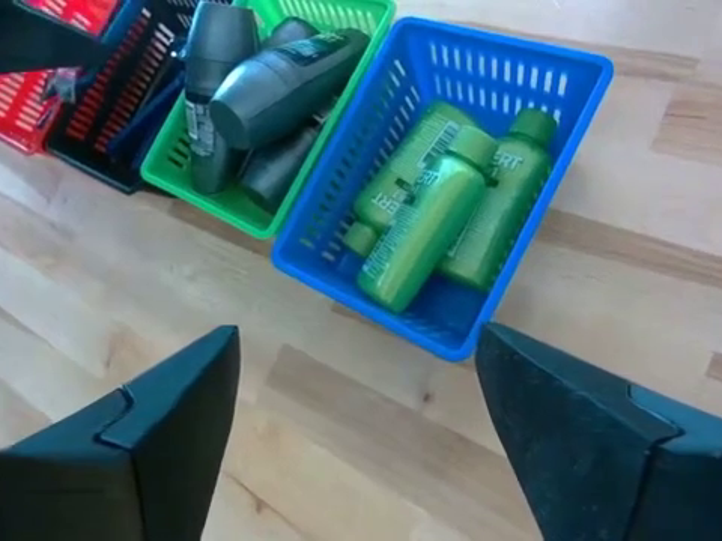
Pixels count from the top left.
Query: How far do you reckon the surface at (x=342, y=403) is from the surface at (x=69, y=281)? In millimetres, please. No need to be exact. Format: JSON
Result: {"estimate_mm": 249}
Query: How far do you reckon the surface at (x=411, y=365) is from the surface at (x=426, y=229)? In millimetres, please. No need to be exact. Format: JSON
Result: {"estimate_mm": 83}
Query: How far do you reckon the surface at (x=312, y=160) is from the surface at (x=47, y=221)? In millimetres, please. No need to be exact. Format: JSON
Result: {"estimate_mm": 283}
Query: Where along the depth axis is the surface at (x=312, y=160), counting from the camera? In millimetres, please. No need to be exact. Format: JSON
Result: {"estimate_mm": 256}
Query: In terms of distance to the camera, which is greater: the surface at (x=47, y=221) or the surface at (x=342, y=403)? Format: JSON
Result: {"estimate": "surface at (x=47, y=221)"}
